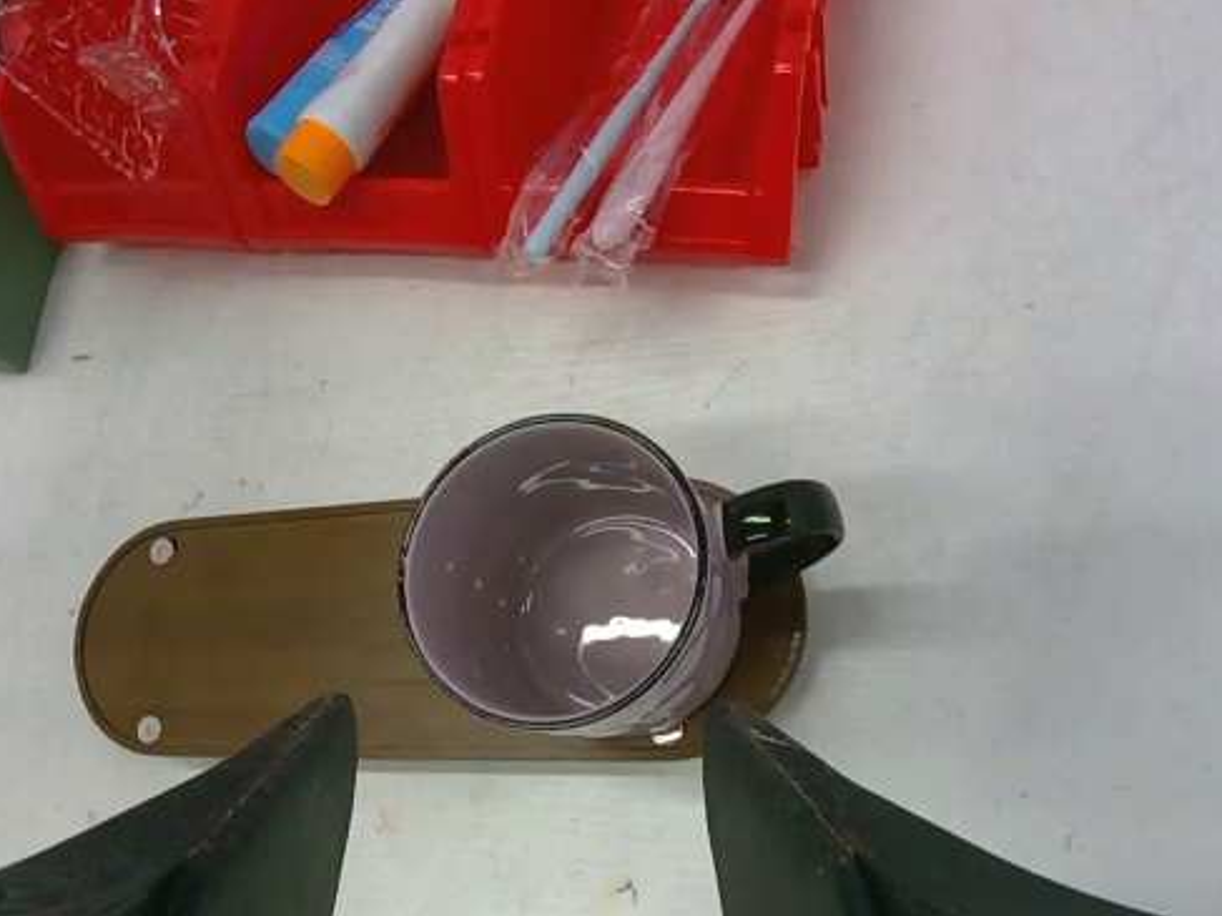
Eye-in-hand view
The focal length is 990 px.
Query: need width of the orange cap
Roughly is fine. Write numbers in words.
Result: One inch
